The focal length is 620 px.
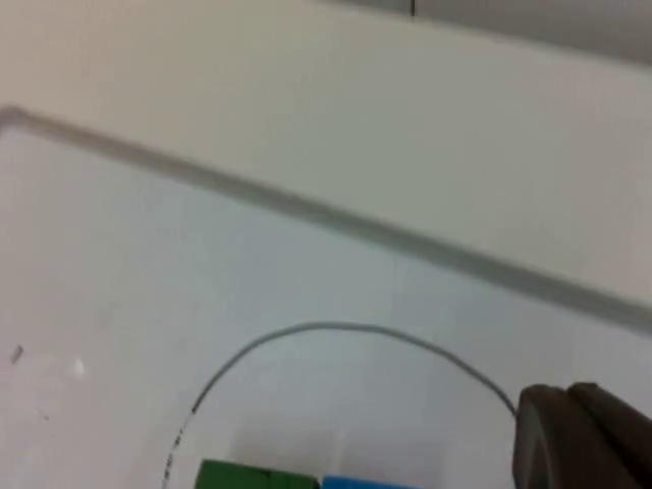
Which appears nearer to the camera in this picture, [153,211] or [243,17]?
[153,211]

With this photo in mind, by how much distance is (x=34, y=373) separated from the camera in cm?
34.7

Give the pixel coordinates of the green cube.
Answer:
[239, 477]

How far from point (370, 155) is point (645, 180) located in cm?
16.4

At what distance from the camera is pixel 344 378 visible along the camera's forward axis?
1.070 feet

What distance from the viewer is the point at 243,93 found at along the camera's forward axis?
0.440 meters

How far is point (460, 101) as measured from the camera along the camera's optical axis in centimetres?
41.6

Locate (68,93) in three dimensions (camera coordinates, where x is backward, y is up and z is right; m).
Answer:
(-0.457, 0.124, -0.187)

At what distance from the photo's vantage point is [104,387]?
0.338m

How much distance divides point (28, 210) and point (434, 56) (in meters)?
0.293

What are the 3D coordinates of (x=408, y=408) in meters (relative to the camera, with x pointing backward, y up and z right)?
(-0.315, -0.074, 0.042)

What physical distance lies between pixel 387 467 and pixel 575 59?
307mm

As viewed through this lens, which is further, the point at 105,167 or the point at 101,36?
the point at 101,36

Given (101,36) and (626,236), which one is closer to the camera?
(626,236)

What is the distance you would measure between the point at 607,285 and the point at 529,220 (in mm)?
56

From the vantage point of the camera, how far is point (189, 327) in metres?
0.350

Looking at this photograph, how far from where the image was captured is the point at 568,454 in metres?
0.091

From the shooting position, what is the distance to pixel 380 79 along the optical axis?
17.06 inches
